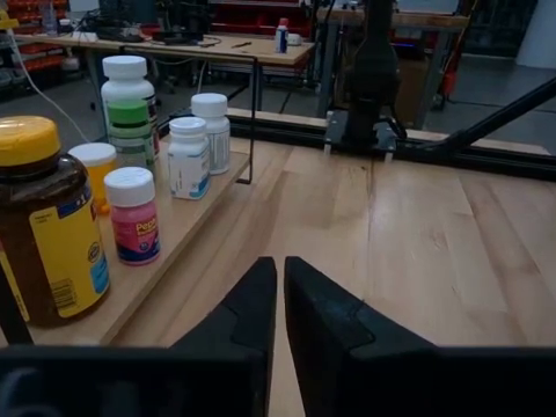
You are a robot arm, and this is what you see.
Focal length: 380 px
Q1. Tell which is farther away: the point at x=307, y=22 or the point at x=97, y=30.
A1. The more distant is the point at x=307, y=22.

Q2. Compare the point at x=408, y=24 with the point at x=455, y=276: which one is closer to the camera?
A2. Looks like the point at x=455, y=276.

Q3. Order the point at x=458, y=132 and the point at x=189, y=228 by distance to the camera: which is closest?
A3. The point at x=189, y=228, it seems.

